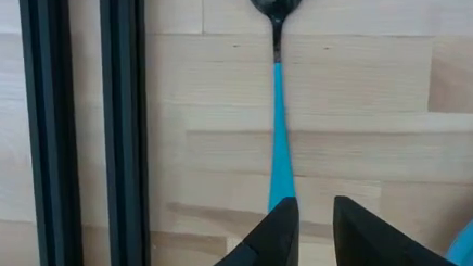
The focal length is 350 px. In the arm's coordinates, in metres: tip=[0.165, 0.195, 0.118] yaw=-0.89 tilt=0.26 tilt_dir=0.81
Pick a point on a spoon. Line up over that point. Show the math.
Spoon: pixel (278, 116)
Going straight down, the gripper lands at: (301, 164)
Offset right in the image ≈ -0.015 m
Offset up in the image ≈ 0.032 m
Image right, in the arm's axes = (cos(yaw), sin(yaw)) = (cos(-0.89), sin(-0.89)) = (0.629, -0.777)
Image up, in the arm's axes = (-sin(yaw), cos(yaw)) = (0.777, 0.629)
Move = offset right · image right + offset up · image up = -0.015 · (0.629, -0.777) + 0.032 · (0.777, 0.629) = (0.015, 0.032) m
Goal = tip + move = (0.165, 0.195) + (0.015, 0.032) = (0.180, 0.227) m
Length of the move = √(0.015² + 0.032²) = 0.035 m
Lined up already (within 0.02 m)? 0.035 ≥ 0.02, so no
